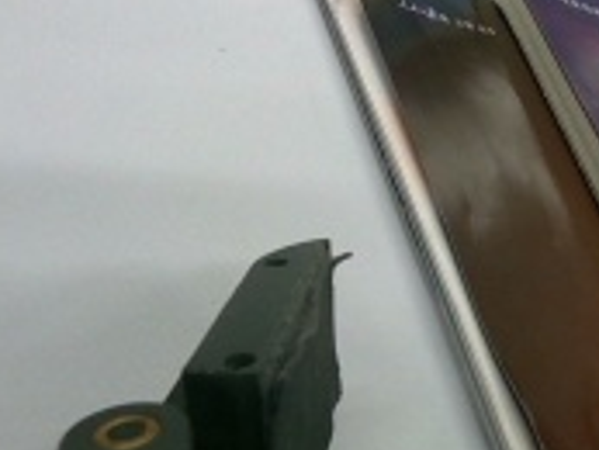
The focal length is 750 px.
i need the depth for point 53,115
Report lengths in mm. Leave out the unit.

143

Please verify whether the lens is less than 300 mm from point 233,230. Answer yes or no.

Yes.

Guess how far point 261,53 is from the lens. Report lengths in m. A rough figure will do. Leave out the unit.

0.17

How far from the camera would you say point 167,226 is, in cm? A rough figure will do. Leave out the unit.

14

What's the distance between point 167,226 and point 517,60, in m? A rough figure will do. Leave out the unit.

0.11

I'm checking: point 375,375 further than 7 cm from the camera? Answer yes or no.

Yes.

